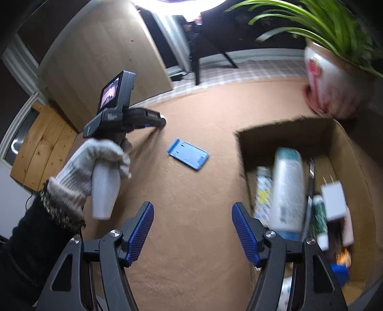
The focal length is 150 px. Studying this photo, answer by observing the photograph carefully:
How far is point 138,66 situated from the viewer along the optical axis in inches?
13.73

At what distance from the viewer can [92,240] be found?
6.5 cm

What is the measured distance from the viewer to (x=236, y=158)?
9.17 inches

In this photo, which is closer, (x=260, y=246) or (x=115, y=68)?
(x=260, y=246)

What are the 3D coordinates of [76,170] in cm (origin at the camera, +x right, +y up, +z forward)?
(-16.5, -0.6, 16.3)

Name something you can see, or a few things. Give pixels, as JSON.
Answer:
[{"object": "cardboard box", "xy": [345, 148]}]

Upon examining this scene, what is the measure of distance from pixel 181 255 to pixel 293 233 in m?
0.154

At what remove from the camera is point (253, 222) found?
0.278ft

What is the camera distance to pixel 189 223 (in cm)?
20.9

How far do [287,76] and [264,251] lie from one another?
437 millimetres

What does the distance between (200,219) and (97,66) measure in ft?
1.770

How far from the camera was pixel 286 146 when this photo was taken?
0.636ft

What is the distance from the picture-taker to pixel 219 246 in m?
0.178

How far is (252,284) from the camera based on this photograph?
135 mm

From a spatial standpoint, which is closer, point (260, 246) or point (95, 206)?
point (260, 246)

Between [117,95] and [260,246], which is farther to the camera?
[117,95]

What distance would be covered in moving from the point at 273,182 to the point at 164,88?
404 mm

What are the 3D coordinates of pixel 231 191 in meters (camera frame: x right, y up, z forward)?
(0.058, -0.037, 0.211)
